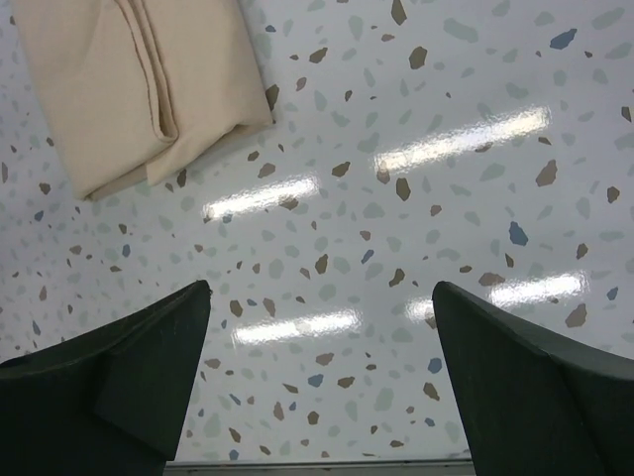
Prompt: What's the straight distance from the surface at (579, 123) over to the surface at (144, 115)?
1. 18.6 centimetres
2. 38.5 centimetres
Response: 2. 38.5 centimetres

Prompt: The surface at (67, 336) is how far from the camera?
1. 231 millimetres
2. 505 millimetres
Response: 2. 505 millimetres

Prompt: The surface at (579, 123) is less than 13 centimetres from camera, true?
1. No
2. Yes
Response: 1. No

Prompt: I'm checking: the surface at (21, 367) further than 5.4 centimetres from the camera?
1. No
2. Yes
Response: 2. Yes

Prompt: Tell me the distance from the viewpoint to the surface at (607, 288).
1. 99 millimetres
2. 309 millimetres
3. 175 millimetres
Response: 2. 309 millimetres

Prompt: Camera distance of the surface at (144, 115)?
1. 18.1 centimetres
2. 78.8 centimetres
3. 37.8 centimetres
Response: 3. 37.8 centimetres

